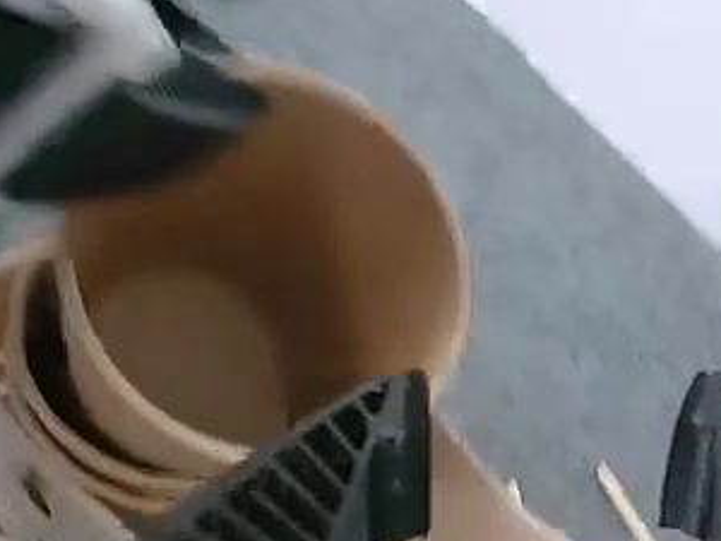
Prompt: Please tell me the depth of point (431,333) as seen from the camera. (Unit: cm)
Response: ~22.6 centimetres

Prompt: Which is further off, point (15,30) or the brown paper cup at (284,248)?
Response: the brown paper cup at (284,248)

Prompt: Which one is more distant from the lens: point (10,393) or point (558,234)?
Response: point (558,234)

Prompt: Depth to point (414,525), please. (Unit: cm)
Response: ~12.0 centimetres

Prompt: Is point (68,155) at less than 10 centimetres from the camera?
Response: nope

